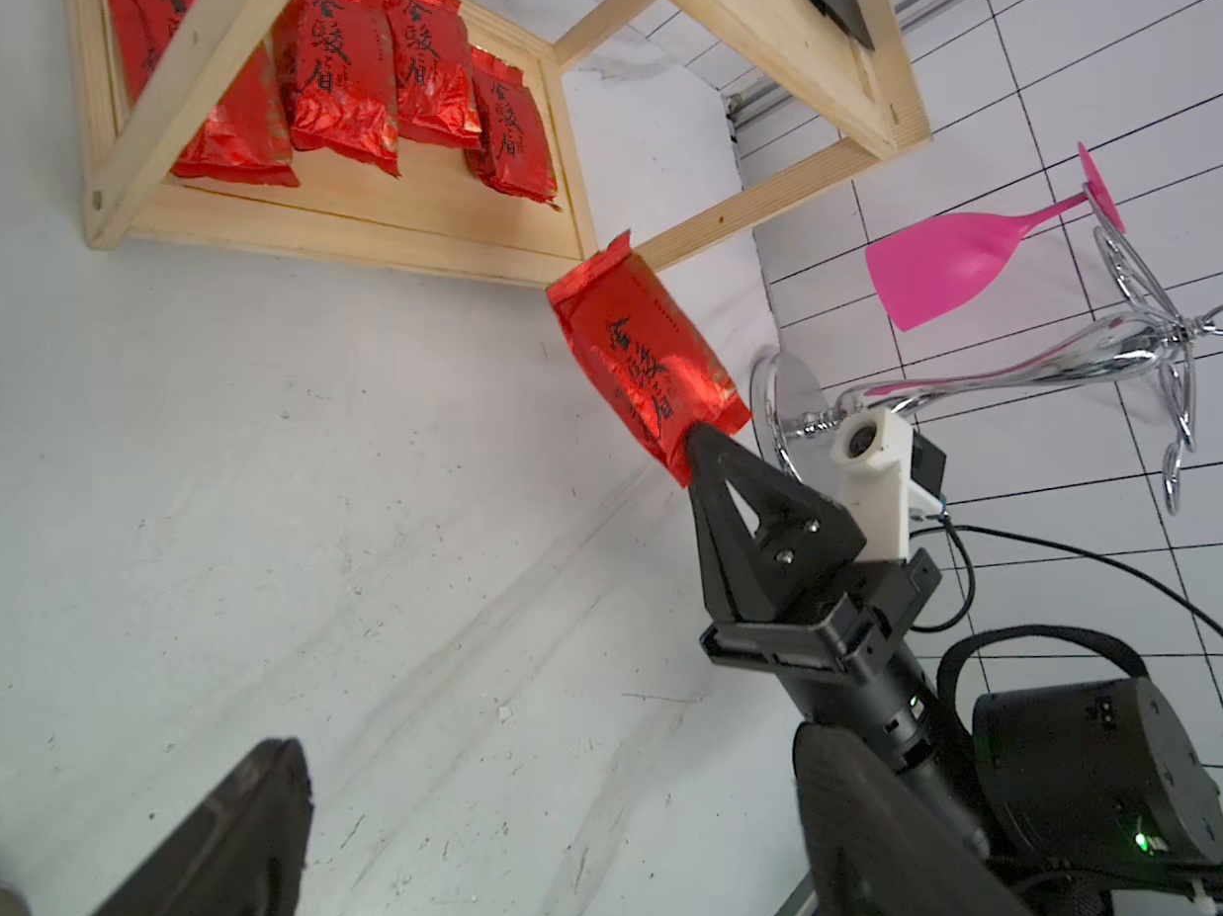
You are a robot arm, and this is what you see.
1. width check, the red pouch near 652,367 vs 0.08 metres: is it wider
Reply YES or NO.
NO
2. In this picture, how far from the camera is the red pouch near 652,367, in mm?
Approximately 288 millimetres
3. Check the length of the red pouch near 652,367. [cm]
Approximately 8.1 centimetres
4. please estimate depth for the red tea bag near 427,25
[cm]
Approximately 35.6 centimetres
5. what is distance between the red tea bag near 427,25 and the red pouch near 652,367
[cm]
Approximately 21.5 centimetres
